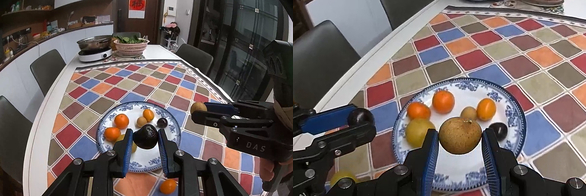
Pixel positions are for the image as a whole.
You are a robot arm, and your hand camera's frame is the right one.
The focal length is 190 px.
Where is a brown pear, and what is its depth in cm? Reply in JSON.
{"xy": [460, 135], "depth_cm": 11.4}
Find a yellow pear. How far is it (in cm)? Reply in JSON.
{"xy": [420, 132], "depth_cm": 26.1}
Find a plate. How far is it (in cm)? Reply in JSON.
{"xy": [514, 109], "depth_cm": 30.4}
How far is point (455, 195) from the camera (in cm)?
22.6
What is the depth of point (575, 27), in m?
0.508
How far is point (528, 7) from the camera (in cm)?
64.9
